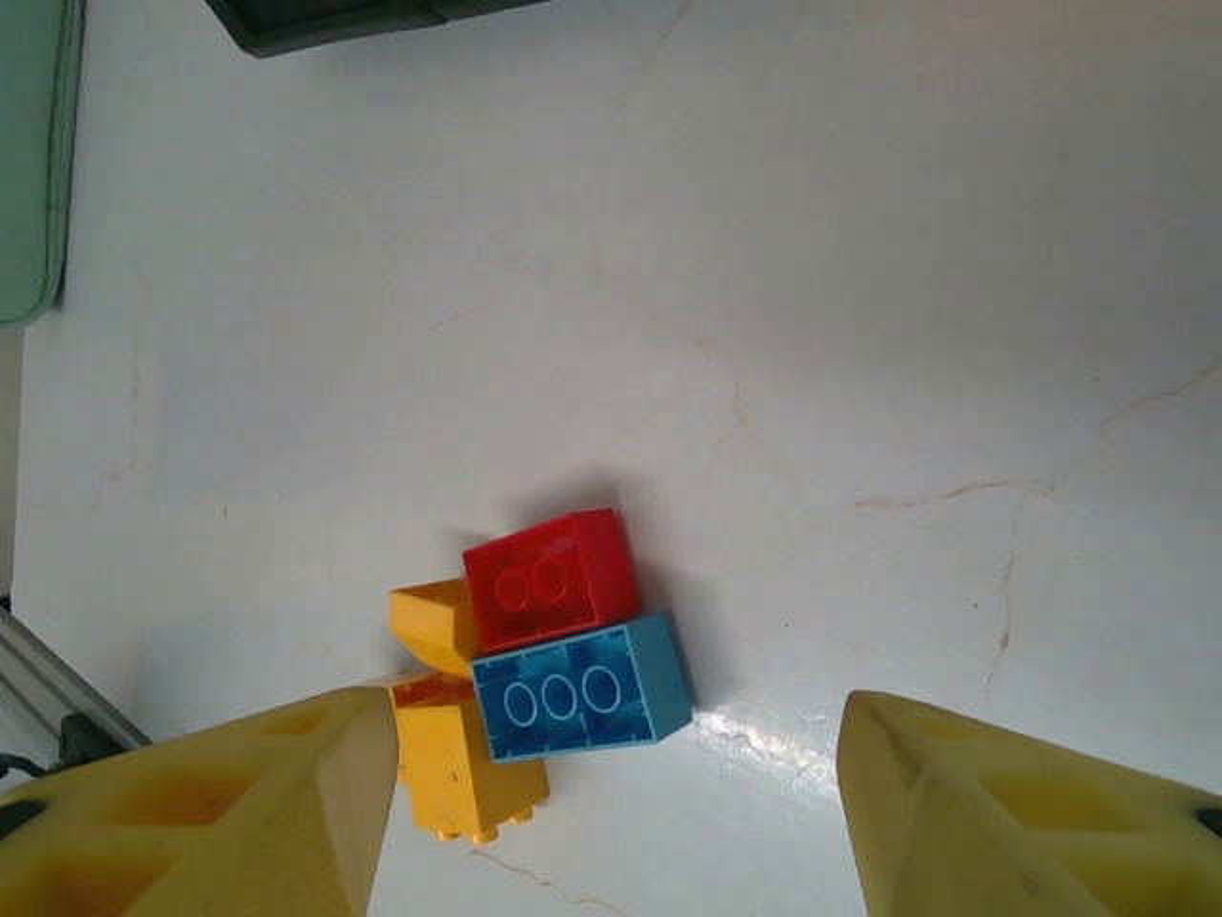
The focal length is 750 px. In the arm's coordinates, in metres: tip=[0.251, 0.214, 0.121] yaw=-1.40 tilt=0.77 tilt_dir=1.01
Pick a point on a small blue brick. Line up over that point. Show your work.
Small blue brick: at (604, 688)
Where the gripper would land: (879, 603)
Error right in the picture ≈ -0.071 m
Error up in the picture ≈ -0.028 m
Picture right, in the arm's axes = (cos(yaw), sin(yaw)) = (cos(-1.40), sin(-1.40)) = (0.170, -0.985)
Picture up, in the arm's axes = (-sin(yaw), cos(yaw)) = (0.985, 0.170)
Move = error right × picture right + error up × picture up = -0.071 × (0.170, -0.985) + (-0.028) × (0.985, 0.170) = (-0.040, 0.065) m
New position = tip + move = (0.251, 0.214) + (-0.040, 0.065) = (0.211, 0.279) m
Length of the move = √((-0.040)² + 0.065²) = 0.076 m
Lined up to begin with (within 0.02 m)? 0.076 ≥ 0.02, so no
